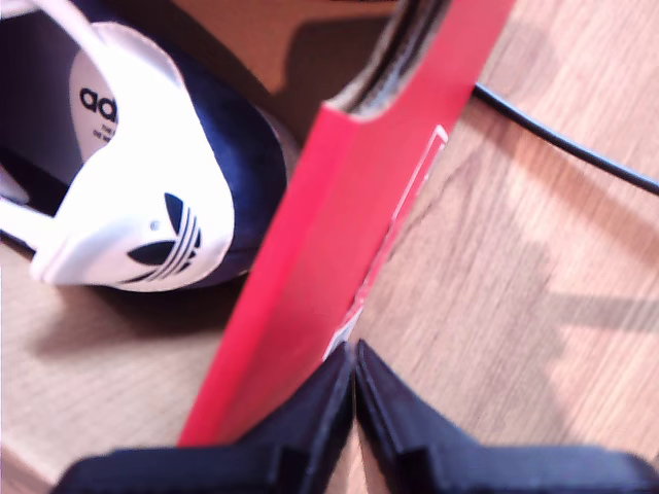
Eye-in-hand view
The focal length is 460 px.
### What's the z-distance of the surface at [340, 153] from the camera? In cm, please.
The camera is 6.5 cm from the surface at [340, 153].

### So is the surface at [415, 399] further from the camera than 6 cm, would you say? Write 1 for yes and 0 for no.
1

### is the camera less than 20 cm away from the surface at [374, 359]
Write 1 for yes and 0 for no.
1

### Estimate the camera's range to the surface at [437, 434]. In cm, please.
Looks like 8.2 cm.

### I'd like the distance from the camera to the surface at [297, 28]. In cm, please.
It's 18.1 cm away.

